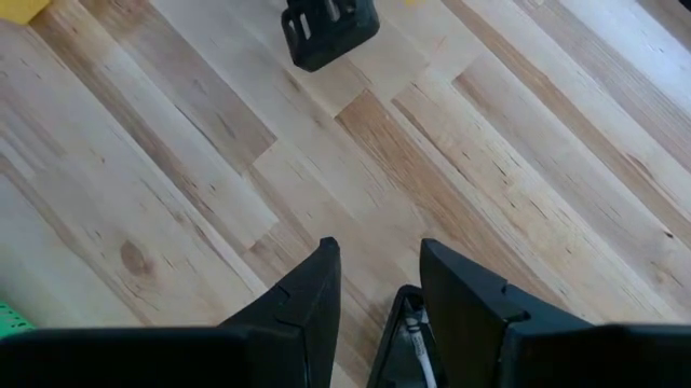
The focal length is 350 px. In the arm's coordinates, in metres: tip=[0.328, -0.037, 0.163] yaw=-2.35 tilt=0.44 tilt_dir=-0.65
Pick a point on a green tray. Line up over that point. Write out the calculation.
Green tray: pixel (15, 324)
Where the gripper would land: (379, 234)
Gap right in the picture ≈ -0.283 m
Gap up in the picture ≈ -0.070 m
Picture right, in the arm's axes = (cos(yaw), sin(yaw)) = (cos(-2.35), sin(-2.35)) = (-0.703, -0.711)
Picture up, in the arm's axes = (-sin(yaw), cos(yaw)) = (0.711, -0.703)
Move = gap right × picture right + gap up × picture up = -0.283 × (-0.703, -0.711) + (-0.070) × (0.711, -0.703) = (0.149, 0.250) m
Goal = tip + move = (0.328, -0.037) + (0.149, 0.250) = (0.477, 0.213) m
Distance to move = √(0.149² + 0.250²) = 0.291 m
Already lined up (within 0.02 m)? 0.291 ≥ 0.02, so no
